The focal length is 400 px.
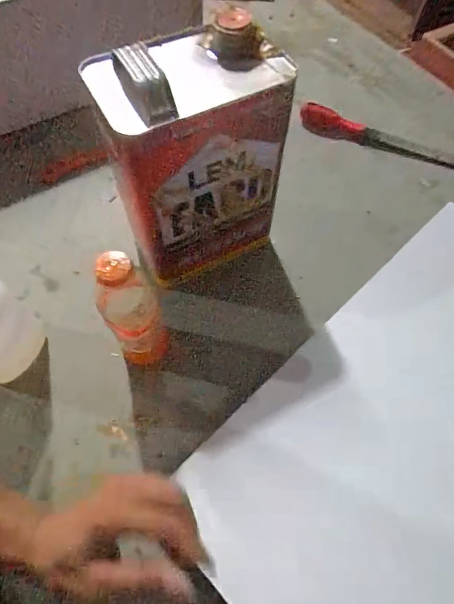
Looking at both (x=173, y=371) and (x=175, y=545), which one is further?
(x=173, y=371)

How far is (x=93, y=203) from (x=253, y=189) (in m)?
0.273

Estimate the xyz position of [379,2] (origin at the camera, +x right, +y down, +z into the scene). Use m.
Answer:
(0.867, -1.706, 2.274)

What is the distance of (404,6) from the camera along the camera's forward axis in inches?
87.40

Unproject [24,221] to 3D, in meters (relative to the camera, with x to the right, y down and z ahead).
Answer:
(-0.282, -0.113, 0.564)

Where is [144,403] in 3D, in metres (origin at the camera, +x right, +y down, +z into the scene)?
(-0.093, 0.115, 0.456)

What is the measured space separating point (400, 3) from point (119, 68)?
8.544 ft

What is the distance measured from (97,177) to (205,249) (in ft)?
0.808

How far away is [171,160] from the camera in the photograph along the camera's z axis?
0.350m

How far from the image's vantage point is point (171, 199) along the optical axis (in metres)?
0.392

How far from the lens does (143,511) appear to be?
290 mm

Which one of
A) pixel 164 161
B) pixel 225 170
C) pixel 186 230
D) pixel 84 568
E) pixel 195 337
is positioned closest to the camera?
pixel 84 568

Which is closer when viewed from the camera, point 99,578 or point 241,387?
point 99,578

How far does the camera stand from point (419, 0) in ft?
6.836

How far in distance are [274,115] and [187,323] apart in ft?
0.840

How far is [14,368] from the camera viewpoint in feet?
1.497

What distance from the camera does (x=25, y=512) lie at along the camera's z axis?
0.307 meters

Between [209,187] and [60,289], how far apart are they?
25.2cm

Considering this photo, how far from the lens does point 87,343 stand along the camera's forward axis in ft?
1.582

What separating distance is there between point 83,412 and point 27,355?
93mm

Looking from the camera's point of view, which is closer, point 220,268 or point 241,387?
point 241,387

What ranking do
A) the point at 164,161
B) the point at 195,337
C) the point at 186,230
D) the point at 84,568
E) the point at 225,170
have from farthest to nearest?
1. the point at 195,337
2. the point at 186,230
3. the point at 225,170
4. the point at 164,161
5. the point at 84,568

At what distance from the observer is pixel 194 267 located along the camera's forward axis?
49.5 cm
